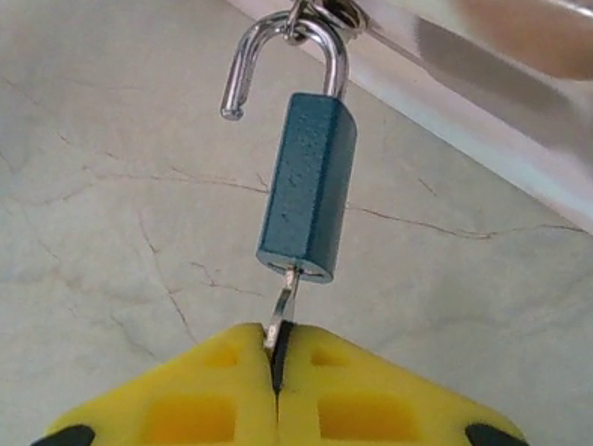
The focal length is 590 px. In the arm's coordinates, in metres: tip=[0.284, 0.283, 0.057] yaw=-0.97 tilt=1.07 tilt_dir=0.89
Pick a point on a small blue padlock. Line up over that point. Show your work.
Small blue padlock: pixel (316, 149)
Spot straight below the gripper: (376, 396)
Gap right in the image ≈ 0.015 m, after correcting for the viewing angle (in raw pixels, the point is left of the landing spot)
Gap up in the image ≈ 0.026 m
Image right, in the arm's axes = (cos(yaw), sin(yaw)) = (cos(-0.97), sin(-0.97)) = (0.565, -0.825)
Image up, in the arm's axes = (-sin(yaw), cos(yaw)) = (0.825, 0.565)
Move = gap right × image right + gap up × image up = 0.015 × (0.565, -0.825) + 0.026 × (0.825, 0.565) = (0.030, 0.002) m
Goal = tip + move = (0.284, 0.283) + (0.030, 0.002) = (0.314, 0.285) m
Distance to move = √(0.030² + 0.002²) = 0.030 m
Lined up before the move (within 0.02 m)? 0.030 ≥ 0.02, so no
